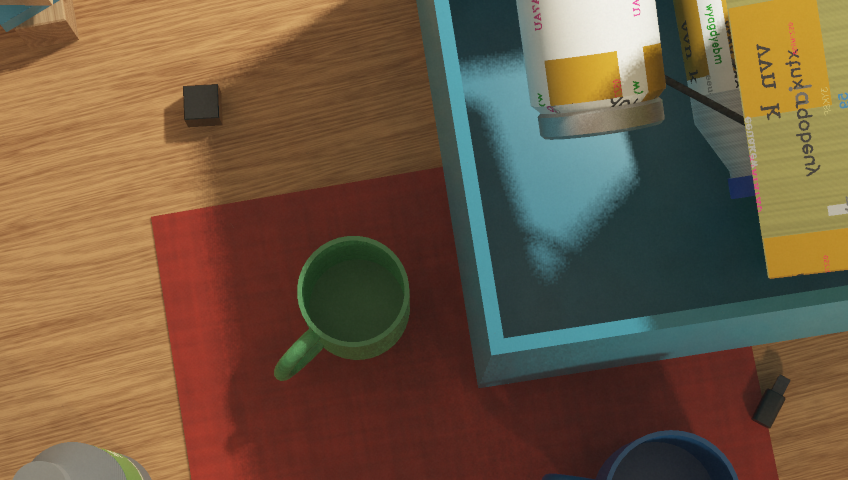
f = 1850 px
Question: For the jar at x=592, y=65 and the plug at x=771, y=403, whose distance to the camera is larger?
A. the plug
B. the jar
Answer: A. the plug

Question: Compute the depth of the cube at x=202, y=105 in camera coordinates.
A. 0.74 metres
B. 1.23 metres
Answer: B. 1.23 metres

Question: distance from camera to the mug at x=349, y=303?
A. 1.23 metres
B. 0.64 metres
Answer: A. 1.23 metres

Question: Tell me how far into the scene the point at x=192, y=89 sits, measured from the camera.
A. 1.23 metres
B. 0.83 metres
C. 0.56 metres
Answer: A. 1.23 metres

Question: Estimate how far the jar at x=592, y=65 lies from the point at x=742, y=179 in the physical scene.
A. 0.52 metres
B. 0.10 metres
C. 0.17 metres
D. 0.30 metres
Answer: C. 0.17 metres

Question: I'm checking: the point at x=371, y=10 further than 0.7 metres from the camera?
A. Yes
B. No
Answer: A. Yes

